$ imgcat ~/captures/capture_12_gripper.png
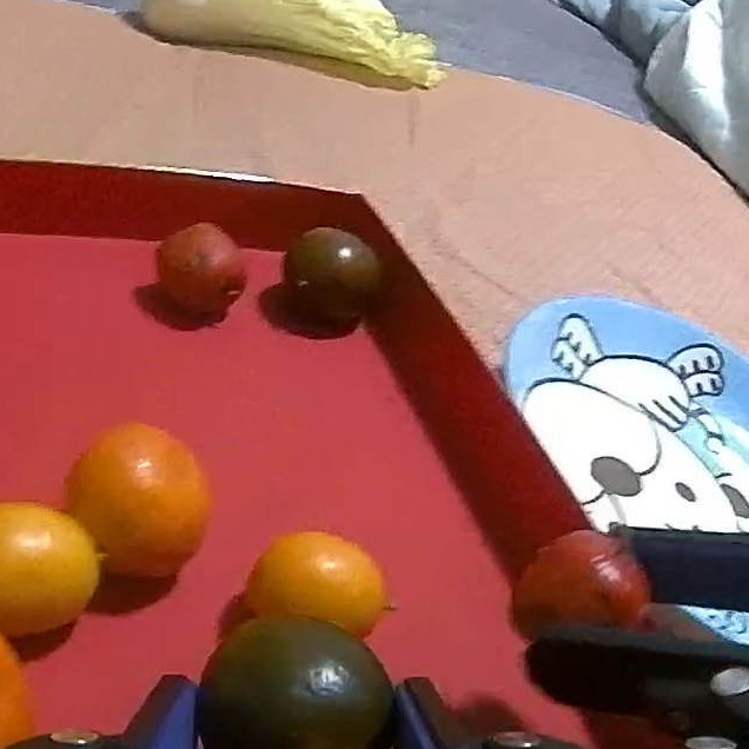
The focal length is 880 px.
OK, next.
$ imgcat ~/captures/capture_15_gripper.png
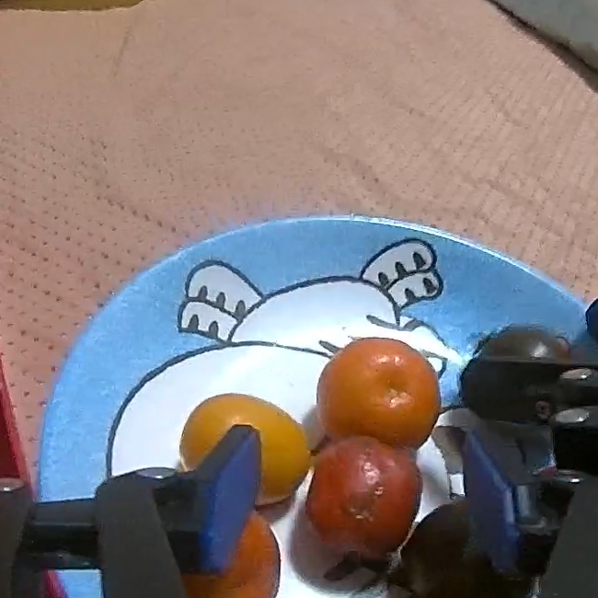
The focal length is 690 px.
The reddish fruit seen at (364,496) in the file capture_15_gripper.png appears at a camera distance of 17.1 cm.
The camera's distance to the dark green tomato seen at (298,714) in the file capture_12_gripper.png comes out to 13.7 cm.
